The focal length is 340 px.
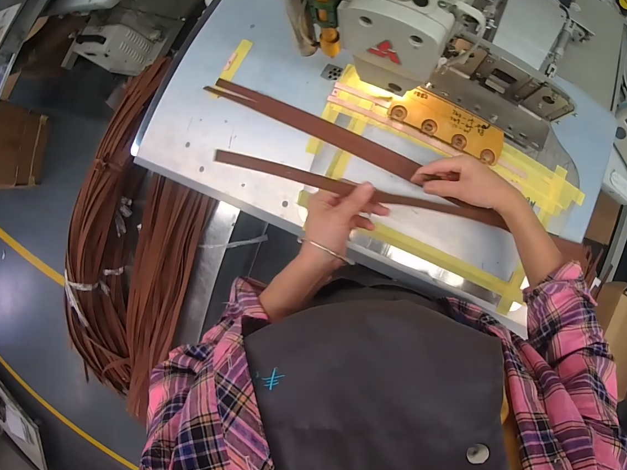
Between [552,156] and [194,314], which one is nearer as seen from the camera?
[552,156]

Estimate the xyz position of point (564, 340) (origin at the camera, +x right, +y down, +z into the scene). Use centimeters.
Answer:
(27.8, 11.5, 29.0)

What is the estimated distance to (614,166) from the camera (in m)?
0.550

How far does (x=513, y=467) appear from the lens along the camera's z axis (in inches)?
6.10

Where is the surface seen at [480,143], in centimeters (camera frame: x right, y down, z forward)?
(24.7, -14.6, 45.8)

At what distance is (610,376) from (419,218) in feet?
1.164

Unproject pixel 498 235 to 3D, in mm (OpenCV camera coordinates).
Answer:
(298, -4, 492)

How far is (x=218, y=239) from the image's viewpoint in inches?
32.62

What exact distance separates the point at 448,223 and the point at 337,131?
22.5cm

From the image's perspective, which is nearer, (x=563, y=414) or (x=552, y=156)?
(x=563, y=414)

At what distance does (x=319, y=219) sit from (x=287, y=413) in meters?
0.225

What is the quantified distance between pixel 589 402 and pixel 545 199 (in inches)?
14.66

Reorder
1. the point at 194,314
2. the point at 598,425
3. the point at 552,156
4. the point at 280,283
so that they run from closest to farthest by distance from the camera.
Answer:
the point at 598,425 → the point at 280,283 → the point at 552,156 → the point at 194,314

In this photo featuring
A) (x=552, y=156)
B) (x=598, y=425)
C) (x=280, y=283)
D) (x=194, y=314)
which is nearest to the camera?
(x=598, y=425)

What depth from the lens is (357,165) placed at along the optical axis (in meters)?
0.506

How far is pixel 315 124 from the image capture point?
51.7 centimetres

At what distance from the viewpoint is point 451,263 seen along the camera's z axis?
49.6 cm

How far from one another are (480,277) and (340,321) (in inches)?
12.55

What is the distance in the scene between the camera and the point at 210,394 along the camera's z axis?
8.78 inches

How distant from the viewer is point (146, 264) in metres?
0.798

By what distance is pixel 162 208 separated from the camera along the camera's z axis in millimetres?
779

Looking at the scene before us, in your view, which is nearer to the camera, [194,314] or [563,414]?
[563,414]

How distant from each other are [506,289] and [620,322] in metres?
0.610
